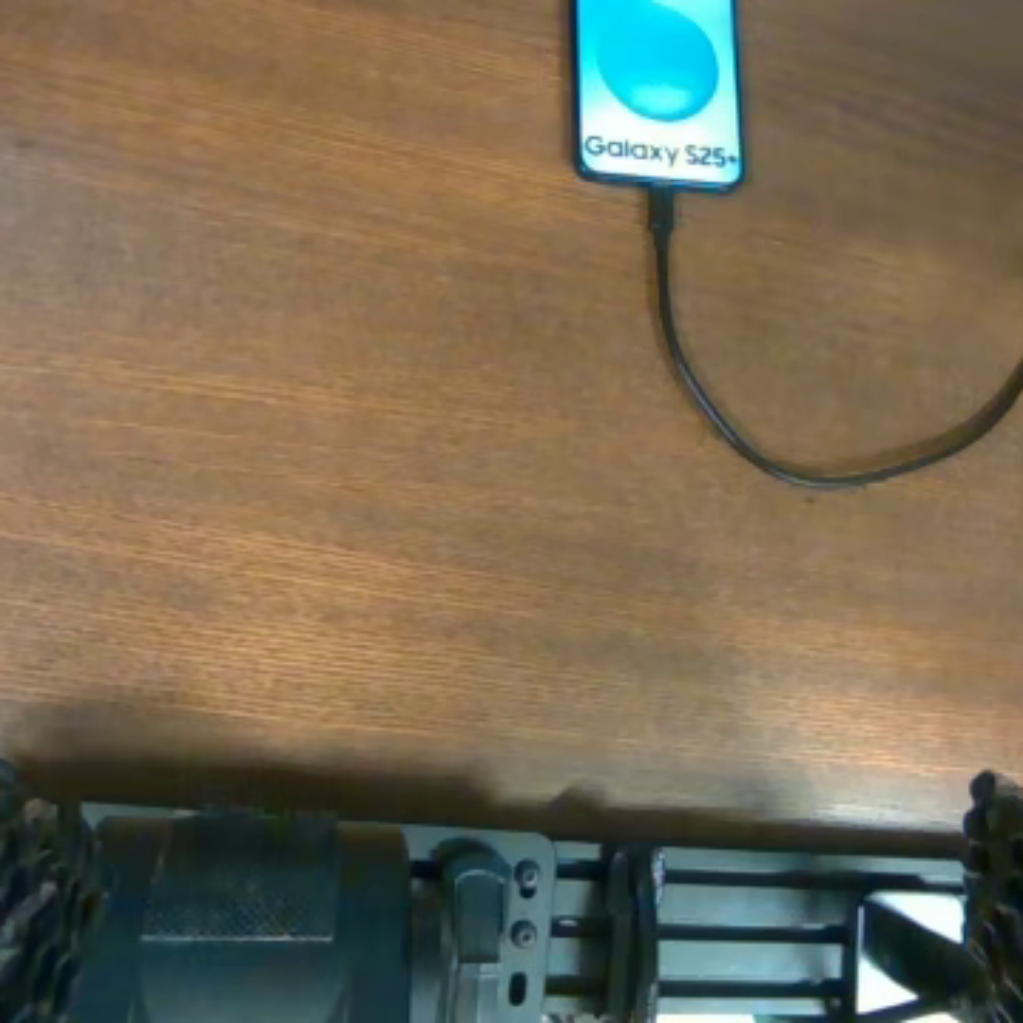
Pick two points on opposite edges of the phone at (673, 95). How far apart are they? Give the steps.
Physical size ≈ 7.5 cm
Opposite edges: (575, 95), (740, 95)
Size in the image = 740 − 575 = 165 px
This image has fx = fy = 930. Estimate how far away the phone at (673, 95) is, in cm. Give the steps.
Distance = focal length × physical size ÷ size in the image = 930 × 7.5 ÷ 165 = 42.3 cm
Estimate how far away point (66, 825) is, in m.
0.09
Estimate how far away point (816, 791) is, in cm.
38.4
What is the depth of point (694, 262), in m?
0.40
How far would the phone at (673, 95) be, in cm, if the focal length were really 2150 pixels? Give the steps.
Distance = focal length × physical size ÷ size in the image = 2150 × 7.5 ÷ 165 = 97.7 cm
